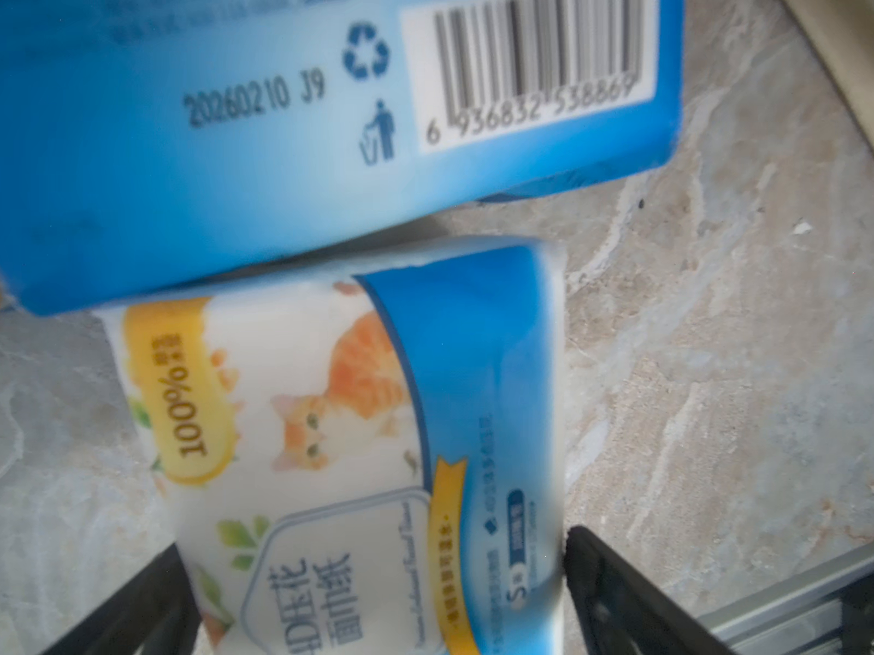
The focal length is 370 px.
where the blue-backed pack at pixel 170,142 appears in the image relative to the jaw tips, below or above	above
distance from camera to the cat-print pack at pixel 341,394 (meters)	0.07
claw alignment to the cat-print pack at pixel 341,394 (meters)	0.01 to the left; 0.05 up
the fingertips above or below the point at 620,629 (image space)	above
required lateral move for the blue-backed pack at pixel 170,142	left
